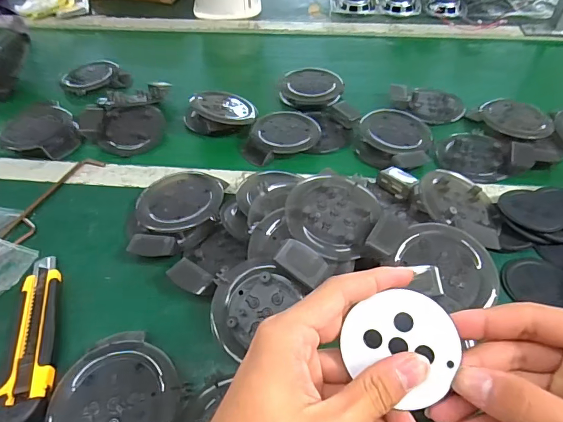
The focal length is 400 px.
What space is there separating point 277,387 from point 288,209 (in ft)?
0.627

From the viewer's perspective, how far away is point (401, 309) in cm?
22.4

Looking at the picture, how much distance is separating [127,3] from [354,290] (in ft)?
2.980

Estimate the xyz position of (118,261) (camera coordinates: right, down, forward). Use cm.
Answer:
(-15.9, 4.9, 39.4)

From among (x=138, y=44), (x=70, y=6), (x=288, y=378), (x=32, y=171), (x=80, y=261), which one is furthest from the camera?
(x=138, y=44)

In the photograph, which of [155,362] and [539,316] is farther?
[155,362]

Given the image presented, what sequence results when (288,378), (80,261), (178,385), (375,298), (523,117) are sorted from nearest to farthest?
(288,378) → (375,298) → (178,385) → (80,261) → (523,117)

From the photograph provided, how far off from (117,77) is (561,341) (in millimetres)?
651

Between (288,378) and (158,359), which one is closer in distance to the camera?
(288,378)

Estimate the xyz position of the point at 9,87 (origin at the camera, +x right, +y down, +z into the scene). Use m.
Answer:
(-0.412, -0.187, 0.612)

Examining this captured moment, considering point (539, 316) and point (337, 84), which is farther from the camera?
point (337, 84)

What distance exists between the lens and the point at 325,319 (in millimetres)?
212

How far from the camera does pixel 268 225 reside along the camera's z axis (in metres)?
0.359

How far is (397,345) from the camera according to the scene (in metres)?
0.220

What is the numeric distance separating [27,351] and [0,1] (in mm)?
902

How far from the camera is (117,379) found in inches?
11.72

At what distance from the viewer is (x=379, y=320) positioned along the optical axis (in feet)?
0.741

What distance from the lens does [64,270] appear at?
1.264ft

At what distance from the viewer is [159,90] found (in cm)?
59.5

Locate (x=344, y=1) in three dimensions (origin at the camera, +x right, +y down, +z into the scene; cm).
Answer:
(12.5, -41.8, 80.5)

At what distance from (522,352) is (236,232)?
0.248 meters

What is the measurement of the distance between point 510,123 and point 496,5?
44.5cm

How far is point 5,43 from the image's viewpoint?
58.2cm
